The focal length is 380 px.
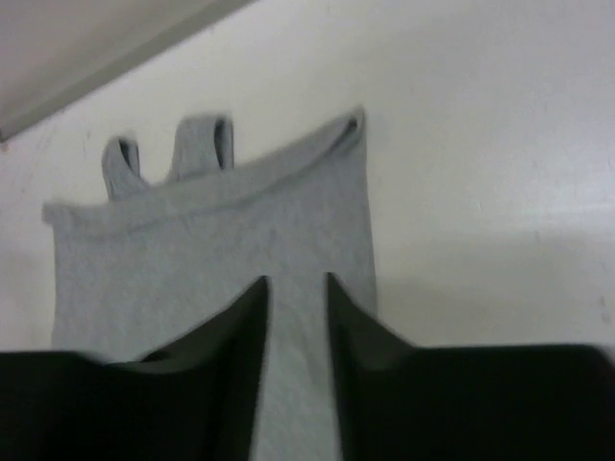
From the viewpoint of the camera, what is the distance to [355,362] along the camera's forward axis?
0.068 m

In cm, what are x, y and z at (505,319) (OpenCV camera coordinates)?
(10.6, 4.6, 20.2)

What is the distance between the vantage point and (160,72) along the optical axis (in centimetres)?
37.0

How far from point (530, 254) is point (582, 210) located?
3.1 centimetres

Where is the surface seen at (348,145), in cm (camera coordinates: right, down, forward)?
(2.6, -6.0, 25.5)

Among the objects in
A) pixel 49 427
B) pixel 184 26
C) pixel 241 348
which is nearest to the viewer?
pixel 49 427

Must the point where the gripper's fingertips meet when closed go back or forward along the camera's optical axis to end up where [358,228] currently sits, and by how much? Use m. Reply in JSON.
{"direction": "forward", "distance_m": 0.101}

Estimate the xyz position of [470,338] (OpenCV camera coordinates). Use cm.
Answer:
(9.1, 5.9, 21.1)

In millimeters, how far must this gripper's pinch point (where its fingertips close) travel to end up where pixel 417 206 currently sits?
113

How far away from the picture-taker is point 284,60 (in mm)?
286

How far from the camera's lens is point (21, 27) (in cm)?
34.5

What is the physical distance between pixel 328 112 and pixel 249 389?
211mm

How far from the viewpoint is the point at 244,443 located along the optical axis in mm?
90

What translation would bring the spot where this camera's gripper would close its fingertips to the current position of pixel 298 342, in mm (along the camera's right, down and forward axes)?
(-3, 60, 126)

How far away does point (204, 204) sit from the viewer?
1.088 ft

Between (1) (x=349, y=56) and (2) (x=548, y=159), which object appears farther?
(1) (x=349, y=56)

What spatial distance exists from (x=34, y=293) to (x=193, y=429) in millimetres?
592

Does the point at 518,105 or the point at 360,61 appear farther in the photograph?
the point at 360,61

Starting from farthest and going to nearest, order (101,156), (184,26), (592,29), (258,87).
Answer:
1. (101,156)
2. (184,26)
3. (258,87)
4. (592,29)

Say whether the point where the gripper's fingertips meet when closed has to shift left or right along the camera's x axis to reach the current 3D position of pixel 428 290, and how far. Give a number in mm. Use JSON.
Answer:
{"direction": "right", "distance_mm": 76}

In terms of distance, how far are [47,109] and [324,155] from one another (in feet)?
1.494

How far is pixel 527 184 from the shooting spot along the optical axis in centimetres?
19.7

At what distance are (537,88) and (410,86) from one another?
2.74 inches

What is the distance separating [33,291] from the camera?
0.523 m

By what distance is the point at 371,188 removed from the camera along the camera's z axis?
0.807 feet

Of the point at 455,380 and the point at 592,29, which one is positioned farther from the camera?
the point at 592,29

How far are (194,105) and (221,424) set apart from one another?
12.81 inches
